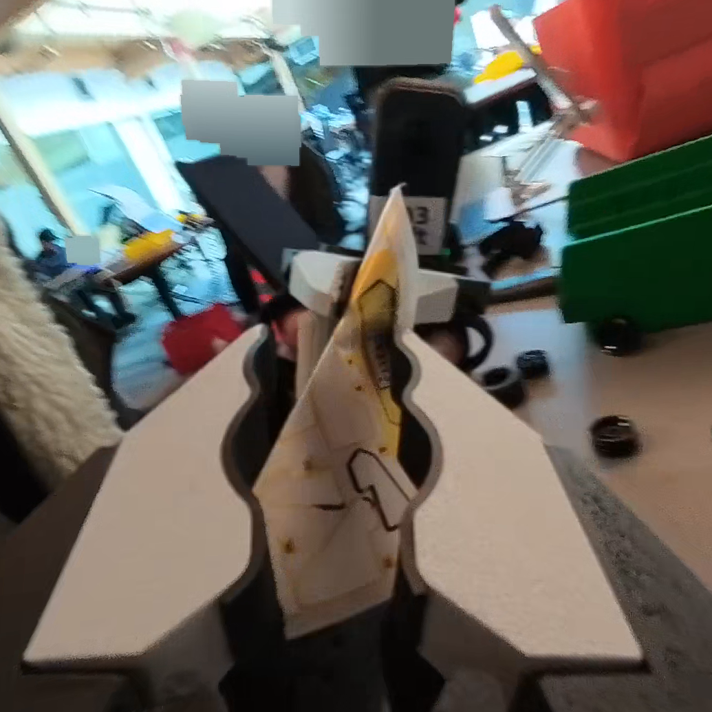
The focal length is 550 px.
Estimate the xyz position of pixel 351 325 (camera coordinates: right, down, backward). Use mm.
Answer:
(-2, -7, -144)

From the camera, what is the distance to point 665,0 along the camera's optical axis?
84.2 centimetres

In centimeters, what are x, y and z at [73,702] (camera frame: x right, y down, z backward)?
(-3.0, 3.7, -5.5)

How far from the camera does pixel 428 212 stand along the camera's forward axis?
0.292 meters

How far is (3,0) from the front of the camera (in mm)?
4724

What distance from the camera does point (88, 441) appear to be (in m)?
0.245

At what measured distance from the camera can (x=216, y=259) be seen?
4700mm

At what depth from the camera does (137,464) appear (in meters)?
0.088

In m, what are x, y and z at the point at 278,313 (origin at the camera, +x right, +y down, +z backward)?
(-0.034, -0.017, -0.233)

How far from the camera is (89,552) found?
72 millimetres

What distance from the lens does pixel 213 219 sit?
3.541 ft

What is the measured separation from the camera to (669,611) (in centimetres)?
6.7
